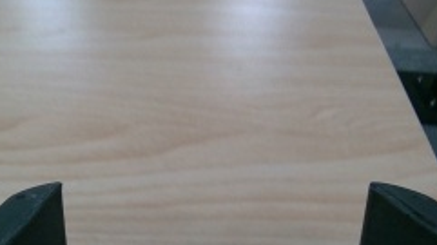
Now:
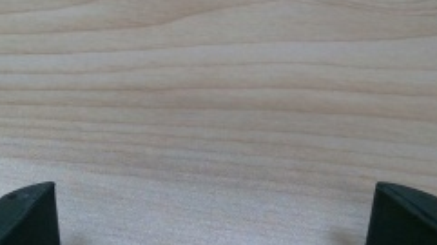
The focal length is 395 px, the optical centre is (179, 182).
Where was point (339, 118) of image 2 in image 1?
[303, 223]
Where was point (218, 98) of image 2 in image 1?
[206, 211]
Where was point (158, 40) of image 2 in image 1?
[157, 166]
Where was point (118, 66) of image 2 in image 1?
[126, 187]
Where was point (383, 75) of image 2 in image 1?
[335, 187]
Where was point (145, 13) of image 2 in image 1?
[146, 145]
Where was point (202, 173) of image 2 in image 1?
out of view
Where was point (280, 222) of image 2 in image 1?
out of view
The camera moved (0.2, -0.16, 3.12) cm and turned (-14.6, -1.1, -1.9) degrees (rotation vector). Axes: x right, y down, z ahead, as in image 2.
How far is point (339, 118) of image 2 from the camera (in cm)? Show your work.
In image 1: (303, 223)
Lens distortion: small
Without the rotation = (303, 223) rotated by (14.6, 1.1, 1.9) degrees = (312, 126)
Disparity in x = 312 - 339 = -27 px
Pixels from centre = 312 - 179 = 133 px
Depth = (focal length * move right - pixels from centre * move ahead) / disparity = (395 * 0.2 - 133 * 3.12) / (-27) = (79 - 414.96) / (-27) = -335.96 / (-27) = 12.4 cm
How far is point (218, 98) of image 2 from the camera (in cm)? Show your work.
In image 1: (206, 211)
Lens distortion: small
Without the rotation = (206, 211) rotated by (14.6, 1.1, 1.9) degrees = (215, 111)
Disparity in y = 111 - 98 = 13 px
Pixels from centre = 111 - 182 = -71 px
Depth = (focal length * move down - pixels from centre * move ahead) / disparity = (395 * (-0.16) - (-71) * 3.12) / 13 = (-63.2 - (-221.52)) / 13 = 158.32 / 13 = 12.2 cm
